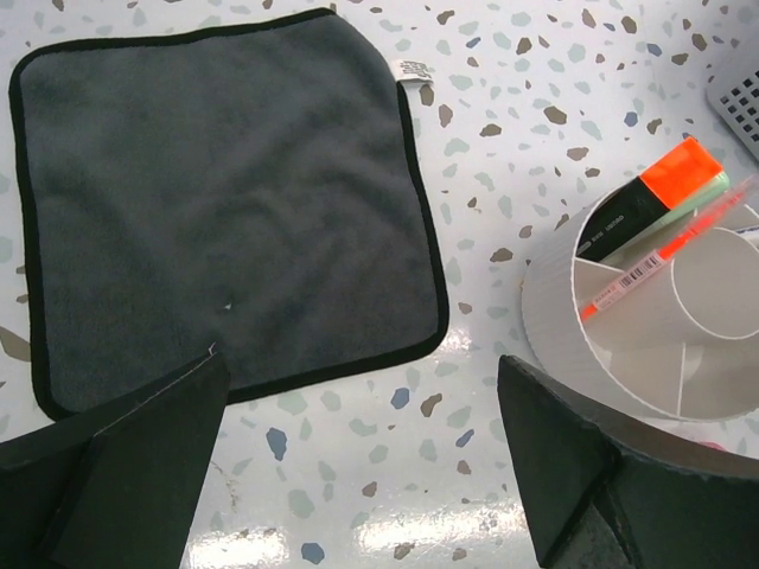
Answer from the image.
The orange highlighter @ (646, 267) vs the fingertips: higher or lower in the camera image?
higher

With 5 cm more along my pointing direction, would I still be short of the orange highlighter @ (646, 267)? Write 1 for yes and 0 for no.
1

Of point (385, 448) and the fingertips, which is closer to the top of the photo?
the fingertips

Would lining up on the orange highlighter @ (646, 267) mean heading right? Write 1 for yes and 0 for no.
1

